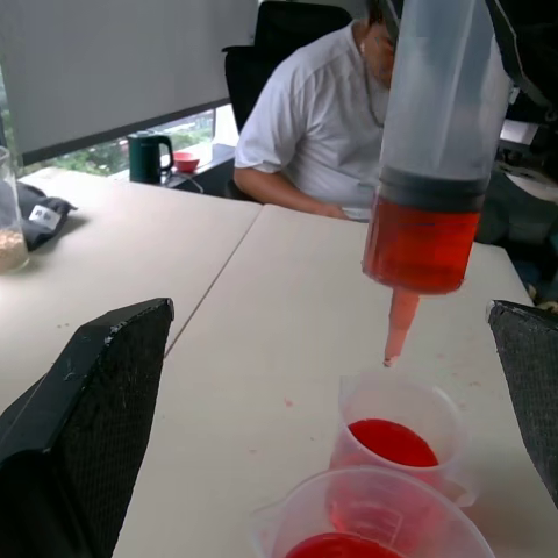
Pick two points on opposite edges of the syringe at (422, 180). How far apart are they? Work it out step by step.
True span: about 3.4 cm
Edge pixels: (380, 174), (483, 190)
Apparent span = sqrt((483 - 380)^2 + (190 - 174)^2) = 104 px
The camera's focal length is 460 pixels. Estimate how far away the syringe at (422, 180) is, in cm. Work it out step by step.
Depth = focal length * true span / apparent span = 460 * 3.4 / 104 = 15.0 cm
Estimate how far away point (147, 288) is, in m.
0.496
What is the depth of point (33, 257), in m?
0.526
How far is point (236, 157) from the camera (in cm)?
105.6
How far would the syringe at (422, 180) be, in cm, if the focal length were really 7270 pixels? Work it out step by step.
Depth = focal length * true span / apparent span = 7270 * 3.4 / 104 = 237.7 cm
